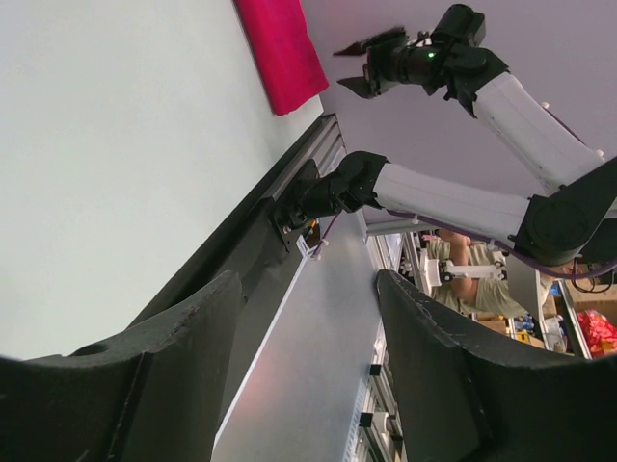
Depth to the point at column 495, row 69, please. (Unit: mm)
504 millimetres

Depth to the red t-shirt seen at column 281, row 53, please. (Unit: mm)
581 millimetres

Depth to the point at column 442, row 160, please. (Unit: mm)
838 millimetres

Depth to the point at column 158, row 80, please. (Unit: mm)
370 millimetres

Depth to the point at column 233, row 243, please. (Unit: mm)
450 millimetres

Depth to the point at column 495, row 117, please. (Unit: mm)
492 millimetres

